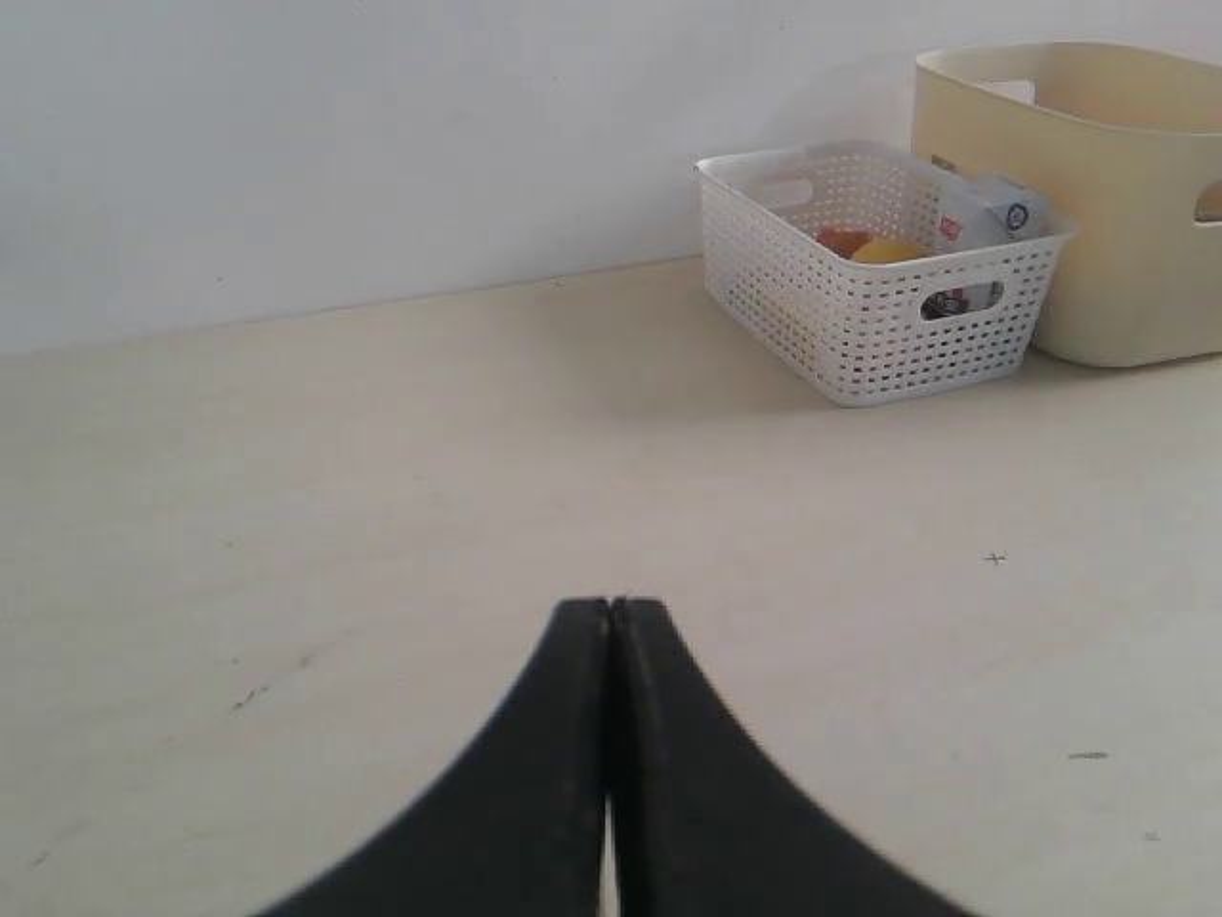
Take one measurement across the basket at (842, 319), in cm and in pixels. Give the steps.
True size ≈ 21.9 cm
Edges: (703, 214), (1028, 337)
Size in the image = √((1028 − 703)² + (337 − 214)²) = 347 px
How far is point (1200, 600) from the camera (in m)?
0.401
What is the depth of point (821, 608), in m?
0.401
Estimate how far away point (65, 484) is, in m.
0.494
